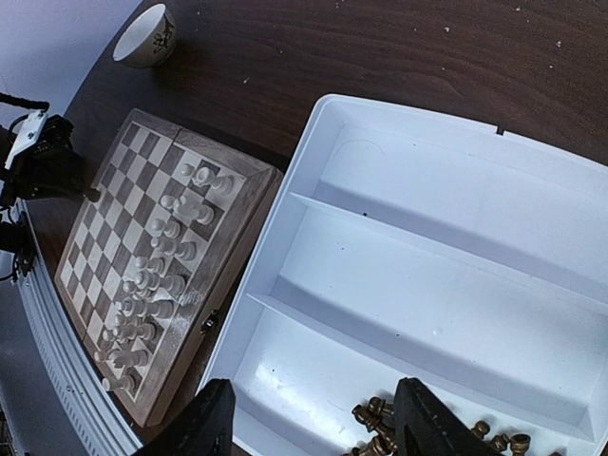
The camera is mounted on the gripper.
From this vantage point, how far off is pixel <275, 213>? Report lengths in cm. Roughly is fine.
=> 23 centimeters.
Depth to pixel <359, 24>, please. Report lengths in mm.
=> 296 millimeters.
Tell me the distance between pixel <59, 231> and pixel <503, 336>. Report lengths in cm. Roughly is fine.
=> 63 centimeters.
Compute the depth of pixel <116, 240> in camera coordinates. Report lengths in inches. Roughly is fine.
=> 13 inches.
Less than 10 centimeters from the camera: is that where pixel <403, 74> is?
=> No.
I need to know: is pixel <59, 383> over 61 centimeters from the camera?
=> No.
